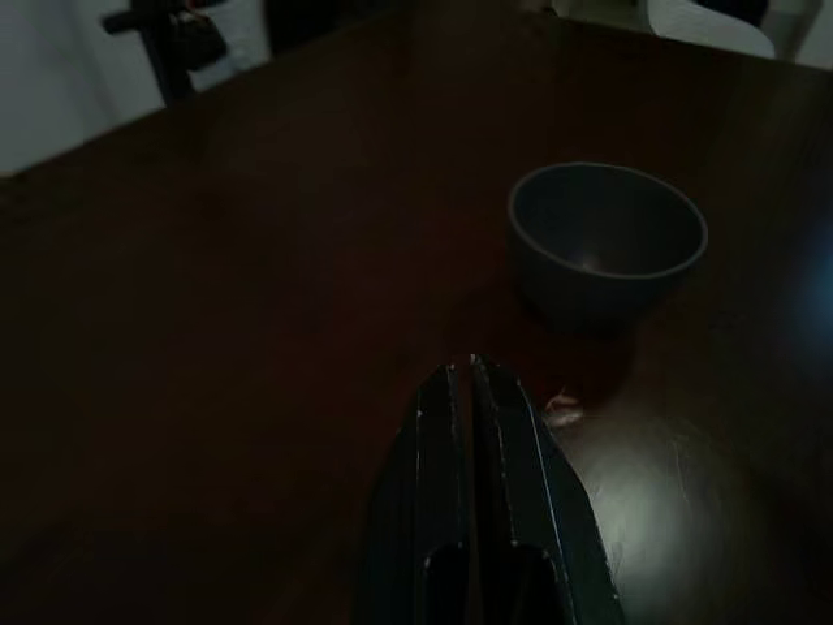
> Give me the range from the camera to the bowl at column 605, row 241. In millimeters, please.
270 mm
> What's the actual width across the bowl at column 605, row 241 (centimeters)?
7.8 cm
